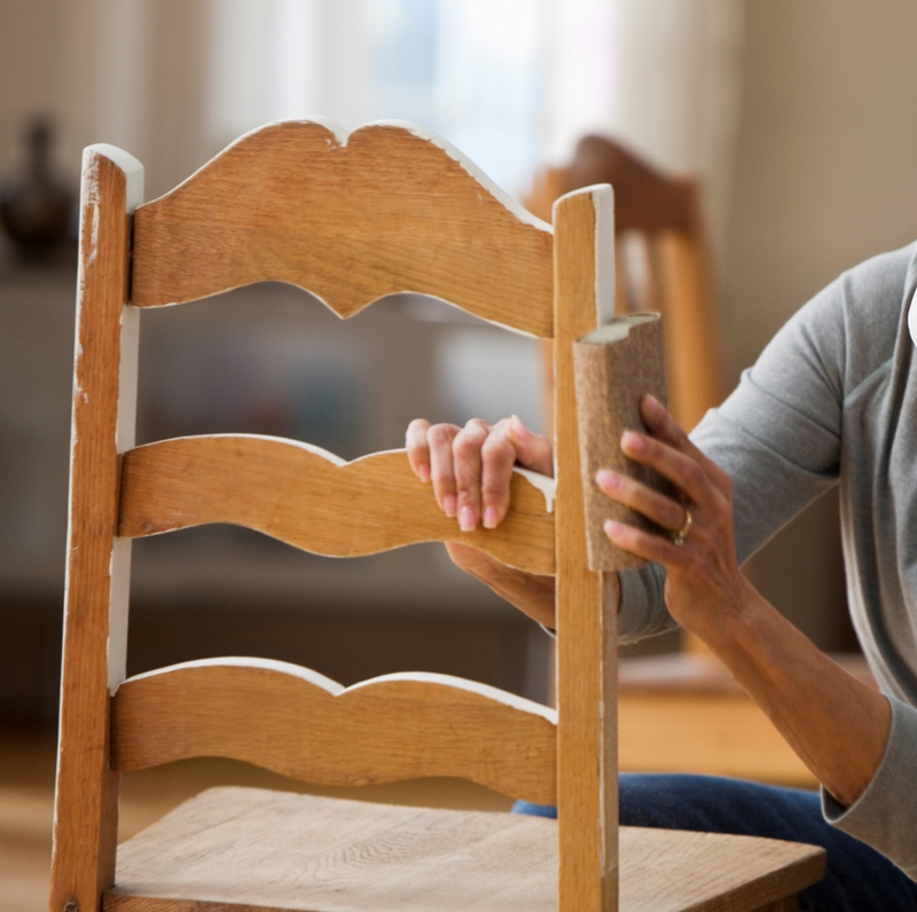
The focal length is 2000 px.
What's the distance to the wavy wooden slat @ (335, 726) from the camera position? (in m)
1.527 metres.
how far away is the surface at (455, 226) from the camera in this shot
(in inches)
58.2 inches.
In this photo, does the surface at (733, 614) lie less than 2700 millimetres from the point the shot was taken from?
Yes.
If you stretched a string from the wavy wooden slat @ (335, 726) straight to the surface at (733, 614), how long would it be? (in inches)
12.6 inches.
